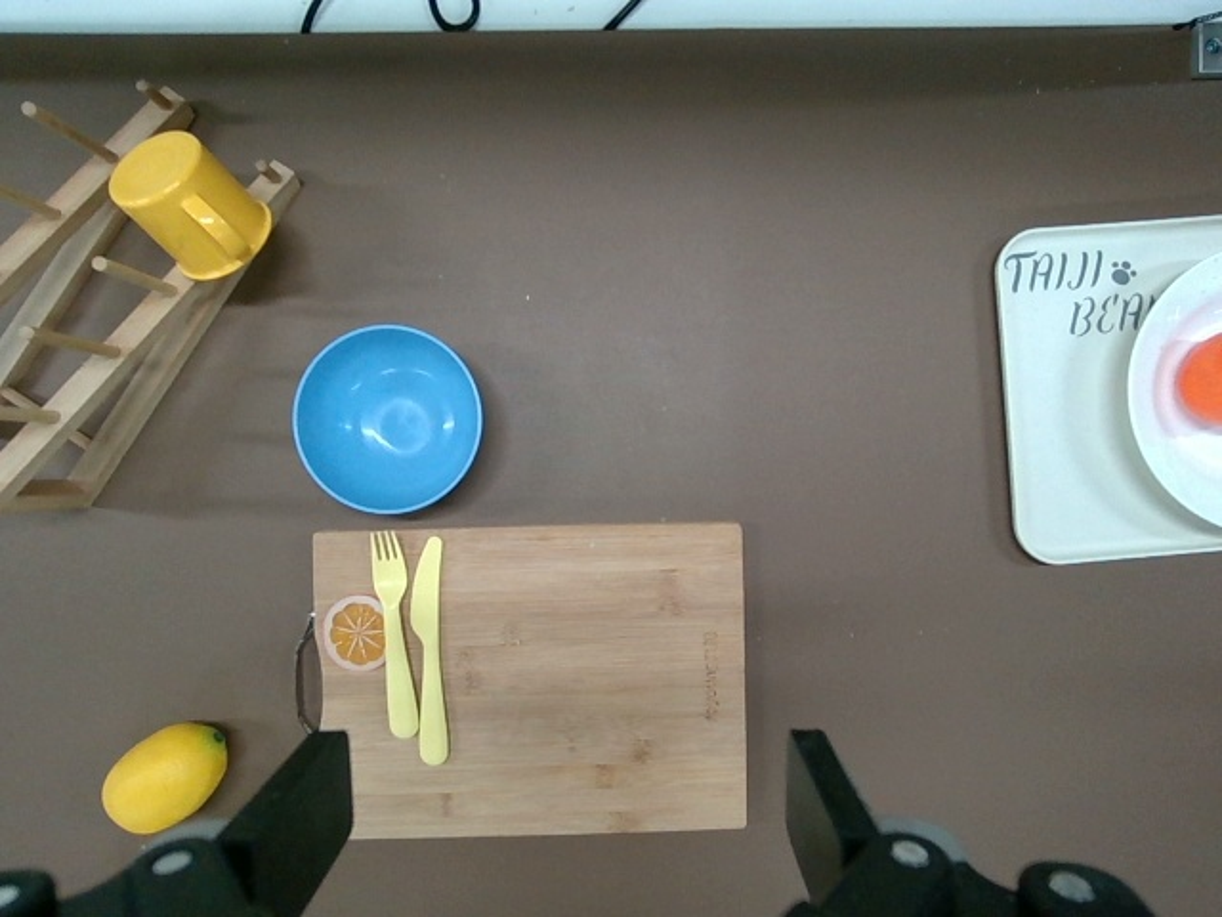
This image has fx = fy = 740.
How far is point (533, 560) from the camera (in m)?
0.567
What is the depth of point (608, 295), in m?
0.583
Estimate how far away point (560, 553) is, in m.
0.567
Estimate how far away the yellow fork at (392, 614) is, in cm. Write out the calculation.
Actual span ≈ 15.8 cm
Edge pixels: (386, 531), (403, 738)
Span in the image = √((403 - 386)² + (738 - 531)²) = 208 px
Distance from the camera = focal length × actual span / span in the image = 740 × 15.8 / 208 = 56.2 cm
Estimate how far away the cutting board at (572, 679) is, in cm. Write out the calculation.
Actual span ≈ 32.2 cm
Edge pixels: (324, 685), (744, 676)
Span in the image = √((744 - 324)² + (685 - 676)²) = 420 px
Distance from the camera = focal length × actual span / span in the image = 740 × 32.2 / 420 = 56.7 cm
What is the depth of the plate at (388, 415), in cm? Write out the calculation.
Actual span ≈ 13.4 cm
Edge pixels: (293, 419), (482, 419)
Span in the image = 482 - 293 = 189 px
Distance from the camera = focal length × actual span / span in the image = 740 × 13.4 / 189 = 52.5 cm
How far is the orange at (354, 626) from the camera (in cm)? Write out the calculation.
Actual span ≈ 5.5 cm
Edge pixels: (354, 597), (354, 669)
Span in the image = 669 - 597 = 72 px
Distance from the camera = focal length × actual span / span in the image = 740 × 5.5 / 72 = 56.5 cm
